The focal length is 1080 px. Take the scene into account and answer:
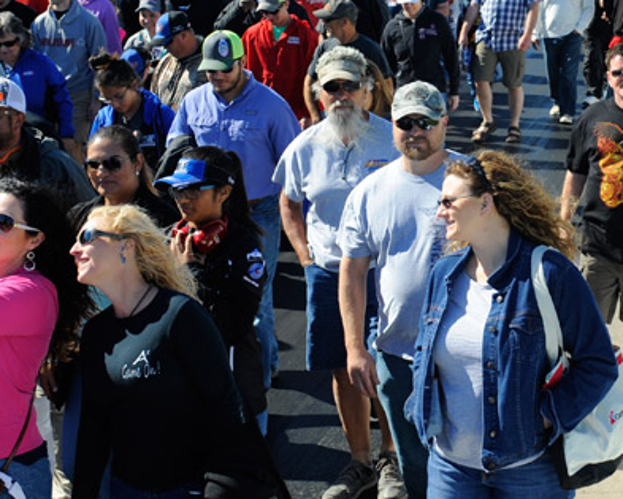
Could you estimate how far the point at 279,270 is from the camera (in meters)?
8.37

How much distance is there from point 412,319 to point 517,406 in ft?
3.23

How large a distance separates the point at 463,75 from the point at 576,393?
1152 cm

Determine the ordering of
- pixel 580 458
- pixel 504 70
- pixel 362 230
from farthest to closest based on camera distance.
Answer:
pixel 504 70 → pixel 362 230 → pixel 580 458

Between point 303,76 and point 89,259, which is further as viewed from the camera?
point 303,76

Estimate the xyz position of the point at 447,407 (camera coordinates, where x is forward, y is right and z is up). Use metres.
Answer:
(3.50, 0.44, -0.51)

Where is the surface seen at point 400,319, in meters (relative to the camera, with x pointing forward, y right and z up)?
(4.28, 0.35, -0.27)

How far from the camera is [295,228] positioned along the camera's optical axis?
5425mm

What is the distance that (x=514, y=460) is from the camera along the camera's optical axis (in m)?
3.39

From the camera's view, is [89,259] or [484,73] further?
[484,73]

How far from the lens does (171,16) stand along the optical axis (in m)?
7.55

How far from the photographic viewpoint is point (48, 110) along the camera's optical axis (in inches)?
295

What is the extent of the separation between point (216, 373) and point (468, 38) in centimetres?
841

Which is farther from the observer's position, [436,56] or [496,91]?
[496,91]

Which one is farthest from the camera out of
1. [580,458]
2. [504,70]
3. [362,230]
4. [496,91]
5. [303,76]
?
[496,91]

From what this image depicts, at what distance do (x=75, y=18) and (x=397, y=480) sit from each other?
5369 millimetres

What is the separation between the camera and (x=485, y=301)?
11.2ft

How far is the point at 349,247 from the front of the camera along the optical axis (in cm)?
444

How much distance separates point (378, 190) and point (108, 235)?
4.22 feet

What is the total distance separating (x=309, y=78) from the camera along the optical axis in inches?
285

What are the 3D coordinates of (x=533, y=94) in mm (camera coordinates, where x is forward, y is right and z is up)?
(13516, 2806, 1963)

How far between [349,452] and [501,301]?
2611 mm

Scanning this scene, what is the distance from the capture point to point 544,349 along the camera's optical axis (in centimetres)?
331
